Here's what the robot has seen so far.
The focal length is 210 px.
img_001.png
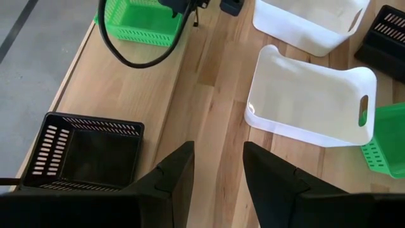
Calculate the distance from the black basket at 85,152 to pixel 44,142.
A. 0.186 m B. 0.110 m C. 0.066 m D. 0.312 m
C

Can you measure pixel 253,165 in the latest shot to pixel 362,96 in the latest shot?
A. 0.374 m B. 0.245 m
A

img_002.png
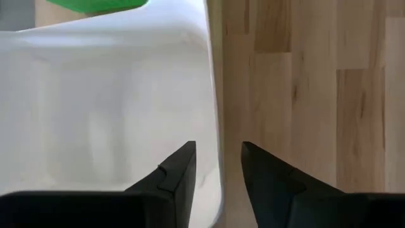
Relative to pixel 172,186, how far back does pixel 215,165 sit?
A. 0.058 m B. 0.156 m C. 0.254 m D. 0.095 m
B

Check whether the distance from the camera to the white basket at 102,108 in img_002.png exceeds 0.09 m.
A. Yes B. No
A

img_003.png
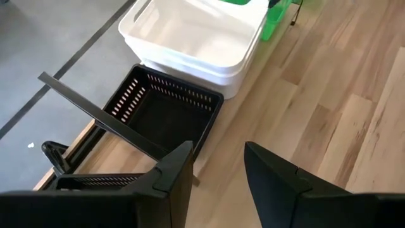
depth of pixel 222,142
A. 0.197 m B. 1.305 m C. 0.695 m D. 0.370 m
D

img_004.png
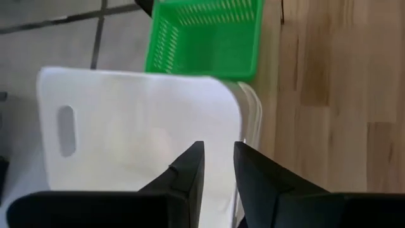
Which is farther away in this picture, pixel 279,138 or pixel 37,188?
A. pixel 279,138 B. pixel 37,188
B

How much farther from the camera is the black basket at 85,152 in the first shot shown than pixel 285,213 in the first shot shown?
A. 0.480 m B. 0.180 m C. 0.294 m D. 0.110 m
C

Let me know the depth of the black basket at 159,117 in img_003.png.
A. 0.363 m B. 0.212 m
A

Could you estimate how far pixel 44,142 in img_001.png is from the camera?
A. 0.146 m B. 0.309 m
B

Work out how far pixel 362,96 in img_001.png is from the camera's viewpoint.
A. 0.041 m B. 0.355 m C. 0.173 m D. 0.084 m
B

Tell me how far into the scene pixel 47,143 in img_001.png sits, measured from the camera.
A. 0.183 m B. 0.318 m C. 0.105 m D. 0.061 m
B

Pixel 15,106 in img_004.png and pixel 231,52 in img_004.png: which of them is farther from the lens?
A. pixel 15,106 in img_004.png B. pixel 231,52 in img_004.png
A

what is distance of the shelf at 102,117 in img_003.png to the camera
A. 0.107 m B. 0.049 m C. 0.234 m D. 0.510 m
C

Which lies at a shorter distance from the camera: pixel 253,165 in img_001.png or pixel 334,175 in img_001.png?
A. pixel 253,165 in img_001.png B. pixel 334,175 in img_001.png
A

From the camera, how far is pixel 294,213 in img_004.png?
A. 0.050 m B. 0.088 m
A

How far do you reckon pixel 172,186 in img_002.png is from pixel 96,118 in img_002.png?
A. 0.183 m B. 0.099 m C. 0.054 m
A

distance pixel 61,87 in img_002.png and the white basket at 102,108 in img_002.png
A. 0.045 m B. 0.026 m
A

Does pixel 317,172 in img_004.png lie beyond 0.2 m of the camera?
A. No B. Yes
B

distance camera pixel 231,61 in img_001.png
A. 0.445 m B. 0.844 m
A

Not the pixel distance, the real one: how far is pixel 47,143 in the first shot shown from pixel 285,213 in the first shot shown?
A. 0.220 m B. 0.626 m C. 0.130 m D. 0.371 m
D

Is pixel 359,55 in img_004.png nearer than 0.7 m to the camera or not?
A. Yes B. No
A

